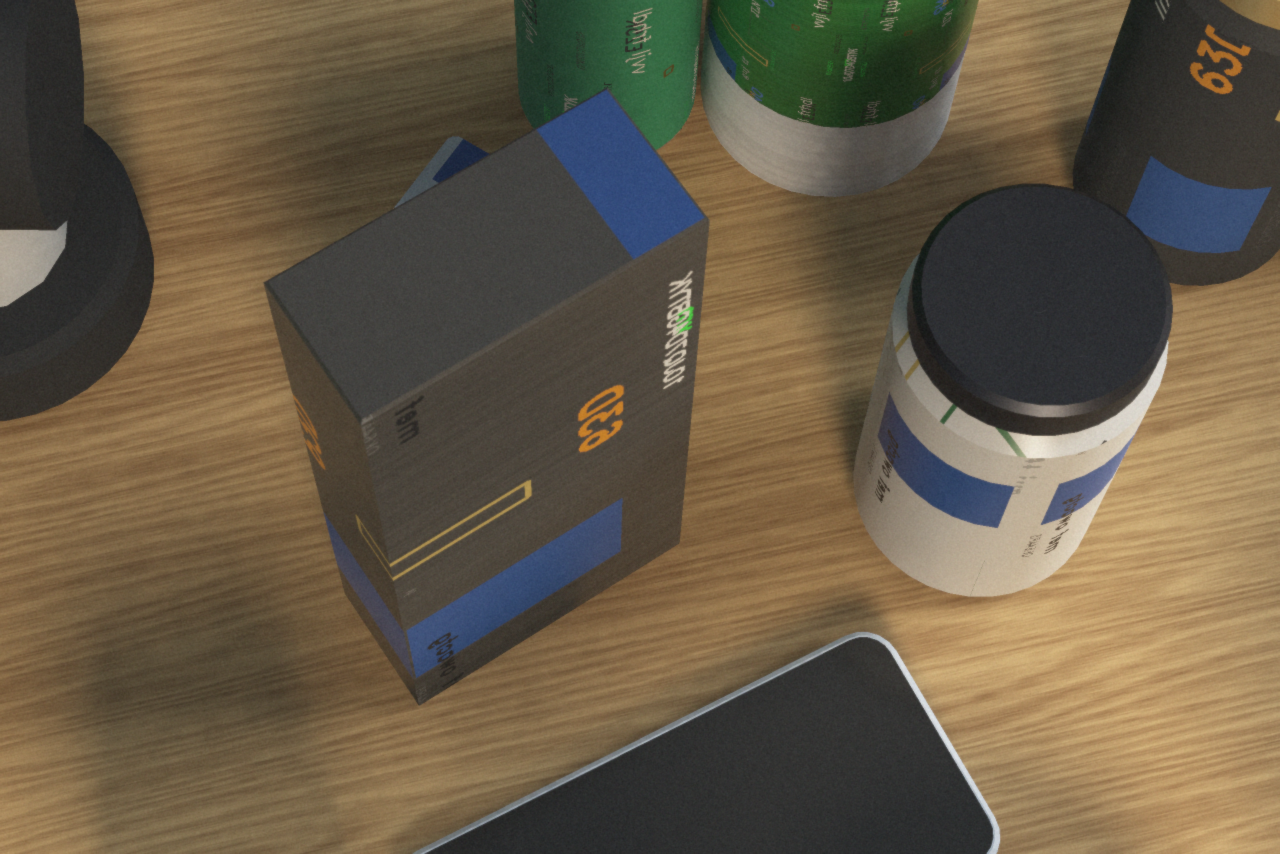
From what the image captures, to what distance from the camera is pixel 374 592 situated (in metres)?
0.628

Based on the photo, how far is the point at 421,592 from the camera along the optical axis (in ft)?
1.980

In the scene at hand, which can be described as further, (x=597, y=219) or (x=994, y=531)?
(x=994, y=531)

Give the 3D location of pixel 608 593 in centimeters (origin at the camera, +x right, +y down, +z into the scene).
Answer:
(-0.9, 4.6, 69.0)

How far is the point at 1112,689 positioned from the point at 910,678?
2.22 inches

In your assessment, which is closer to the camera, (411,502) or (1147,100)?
(411,502)

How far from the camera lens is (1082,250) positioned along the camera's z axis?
0.596m

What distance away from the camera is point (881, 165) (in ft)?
2.393

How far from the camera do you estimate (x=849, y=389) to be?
2.350 ft

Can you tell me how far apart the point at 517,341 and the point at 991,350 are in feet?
0.420

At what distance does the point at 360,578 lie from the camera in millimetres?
638

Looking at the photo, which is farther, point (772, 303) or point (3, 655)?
point (772, 303)

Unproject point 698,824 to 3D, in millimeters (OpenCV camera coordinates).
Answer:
(15, 104, 656)

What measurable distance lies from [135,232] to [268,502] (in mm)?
84

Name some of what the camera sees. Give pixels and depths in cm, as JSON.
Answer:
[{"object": "box", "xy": [501, 389], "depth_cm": 53.0}]

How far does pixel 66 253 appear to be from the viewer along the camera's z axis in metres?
0.690

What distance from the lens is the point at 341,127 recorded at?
29.43 inches

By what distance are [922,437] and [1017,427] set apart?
0.033 m
